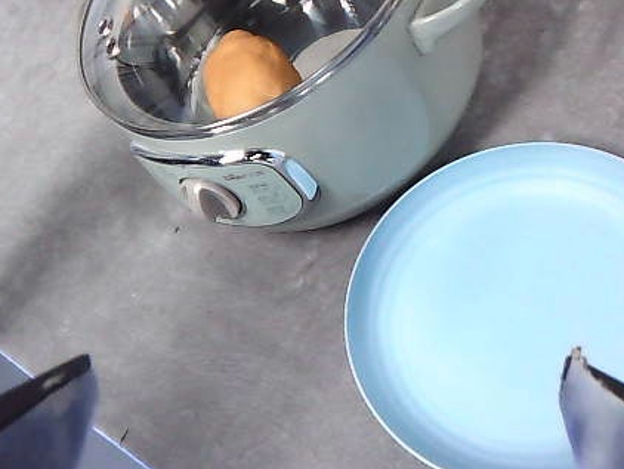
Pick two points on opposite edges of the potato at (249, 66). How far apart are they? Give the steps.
Physical size ≈ 5.9 cm
Edge pixels: (204, 91), (282, 49)
Size in the image = √((282 - 204)² + (91 - 49)²) = 89 px
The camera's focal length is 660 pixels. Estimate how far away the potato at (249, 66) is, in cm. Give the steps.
Distance from the camera = focal length × physical size / size in the image = 660 × 5.9 / 89 = 43.8 cm
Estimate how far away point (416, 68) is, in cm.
37.7
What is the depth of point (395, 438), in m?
0.365
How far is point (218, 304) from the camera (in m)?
0.483
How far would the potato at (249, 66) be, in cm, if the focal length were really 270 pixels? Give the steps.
Distance from the camera = focal length × physical size / size in the image = 270 × 5.9 / 89 = 17.9 cm
